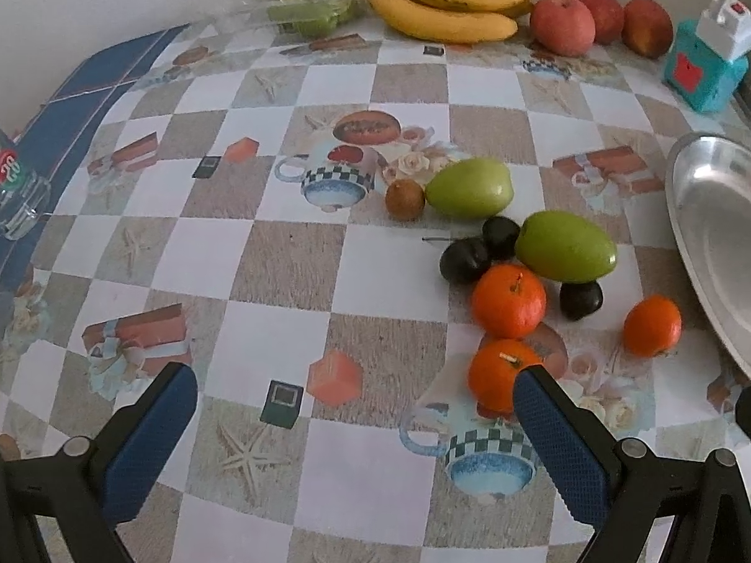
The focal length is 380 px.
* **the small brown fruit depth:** 228 millimetres
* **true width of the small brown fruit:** 25 millimetres
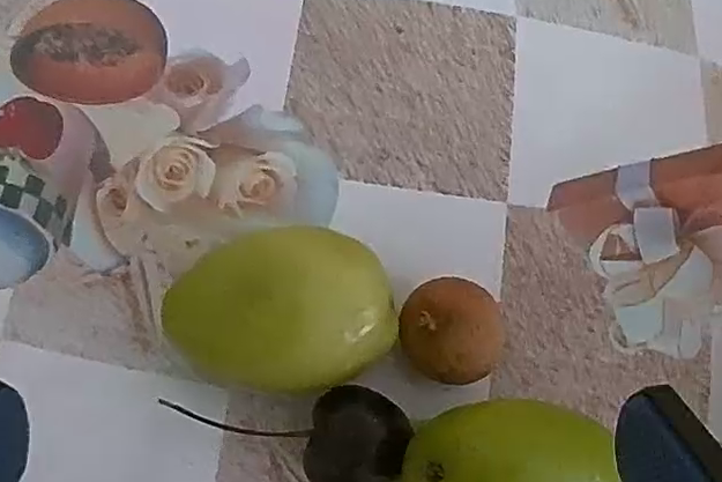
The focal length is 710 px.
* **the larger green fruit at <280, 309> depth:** 150 millimetres
